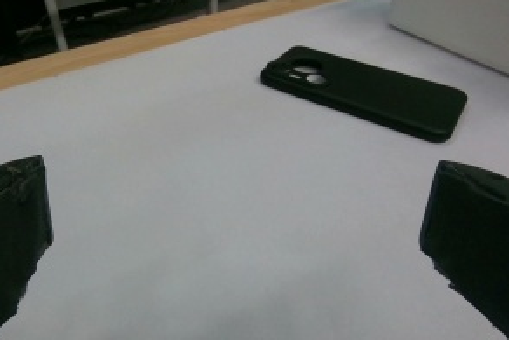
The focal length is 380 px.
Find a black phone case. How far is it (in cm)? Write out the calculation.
Pixel: (365, 91)
Opposite edges: (276, 59), (458, 120)
Span in pixels = sqrt((458 - 276)**2 + (120 - 59)**2) = 192 px
True span ~ 16.1 cm
Depth = focal length * true span / span in pixels = 380 * 16.1 / 192 = 31.9 cm
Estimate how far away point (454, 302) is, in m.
0.192
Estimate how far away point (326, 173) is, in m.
0.265
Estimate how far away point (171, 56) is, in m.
0.402
